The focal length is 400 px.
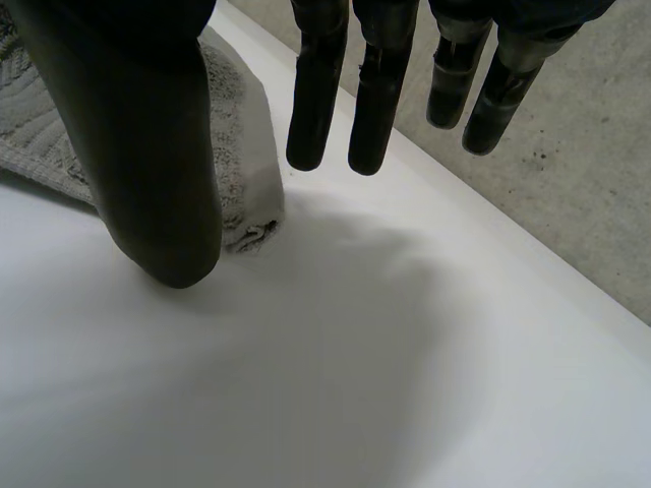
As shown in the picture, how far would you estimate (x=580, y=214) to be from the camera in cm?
44.0

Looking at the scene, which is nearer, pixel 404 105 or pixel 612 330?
pixel 612 330

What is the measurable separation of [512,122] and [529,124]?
20 mm

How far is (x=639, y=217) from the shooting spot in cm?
40.6

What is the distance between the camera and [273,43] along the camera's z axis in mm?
686

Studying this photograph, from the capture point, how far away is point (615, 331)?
33.2 centimetres

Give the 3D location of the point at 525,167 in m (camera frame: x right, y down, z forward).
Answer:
(0.243, -0.088, 0.477)

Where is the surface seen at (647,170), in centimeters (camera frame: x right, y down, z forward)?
(32.9, -7.1, 40.1)

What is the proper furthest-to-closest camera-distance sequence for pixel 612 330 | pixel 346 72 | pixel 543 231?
pixel 346 72, pixel 543 231, pixel 612 330

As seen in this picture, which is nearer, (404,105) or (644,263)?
(644,263)

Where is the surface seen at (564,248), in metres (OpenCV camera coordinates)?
(0.275, 0.009, 0.451)

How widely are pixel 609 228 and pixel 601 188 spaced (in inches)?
1.71

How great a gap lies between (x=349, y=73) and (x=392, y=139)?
20.2cm

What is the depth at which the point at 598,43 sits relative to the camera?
0.43 meters

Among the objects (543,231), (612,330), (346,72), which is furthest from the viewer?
(346,72)

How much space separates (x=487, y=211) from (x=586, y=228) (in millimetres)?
106

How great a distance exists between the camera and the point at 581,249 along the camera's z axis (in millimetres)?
440

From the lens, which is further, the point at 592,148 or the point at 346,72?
the point at 346,72

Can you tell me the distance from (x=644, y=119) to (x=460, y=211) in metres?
0.21

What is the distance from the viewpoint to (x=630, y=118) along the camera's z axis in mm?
410

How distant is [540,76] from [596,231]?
18.9 cm

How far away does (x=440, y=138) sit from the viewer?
547 mm

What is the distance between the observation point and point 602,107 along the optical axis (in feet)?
1.39
